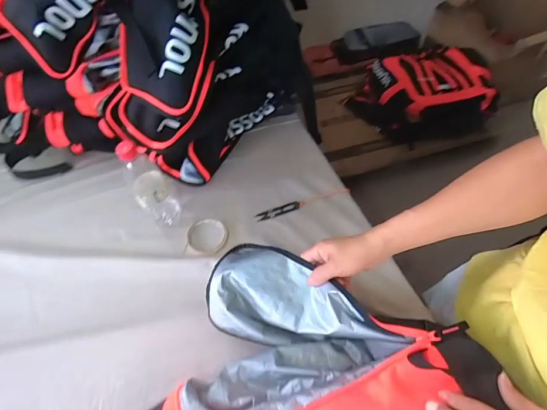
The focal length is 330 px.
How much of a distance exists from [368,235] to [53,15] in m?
0.598

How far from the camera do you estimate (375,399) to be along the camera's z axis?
444 mm

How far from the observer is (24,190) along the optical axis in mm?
787

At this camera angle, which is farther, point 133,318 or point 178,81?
point 133,318

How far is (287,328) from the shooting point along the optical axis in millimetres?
540

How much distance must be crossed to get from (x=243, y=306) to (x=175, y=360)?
15.0 centimetres

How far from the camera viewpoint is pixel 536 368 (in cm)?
41.5

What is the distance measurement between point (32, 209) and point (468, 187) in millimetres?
861

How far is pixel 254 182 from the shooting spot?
77.1cm

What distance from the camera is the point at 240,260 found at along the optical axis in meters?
0.562

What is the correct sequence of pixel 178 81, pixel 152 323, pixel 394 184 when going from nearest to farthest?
1. pixel 178 81
2. pixel 152 323
3. pixel 394 184

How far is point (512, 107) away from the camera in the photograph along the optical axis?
5.892 feet

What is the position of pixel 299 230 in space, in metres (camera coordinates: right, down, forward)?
(0.054, 0.053, 0.701)

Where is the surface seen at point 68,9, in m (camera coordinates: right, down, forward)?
(-0.324, -0.310, 0.518)

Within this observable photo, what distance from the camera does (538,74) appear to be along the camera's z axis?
66.03 inches

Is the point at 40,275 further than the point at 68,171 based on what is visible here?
No

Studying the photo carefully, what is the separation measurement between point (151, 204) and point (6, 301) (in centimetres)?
34.6

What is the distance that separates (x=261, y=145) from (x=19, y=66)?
53.2 centimetres

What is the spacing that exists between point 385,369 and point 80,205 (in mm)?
694

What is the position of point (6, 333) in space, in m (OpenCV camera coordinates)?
(-0.499, 0.240, 0.621)

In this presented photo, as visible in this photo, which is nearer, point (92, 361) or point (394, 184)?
point (92, 361)

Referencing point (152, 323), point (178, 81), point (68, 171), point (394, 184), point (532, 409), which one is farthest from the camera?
point (394, 184)

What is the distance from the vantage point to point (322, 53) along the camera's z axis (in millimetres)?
1982
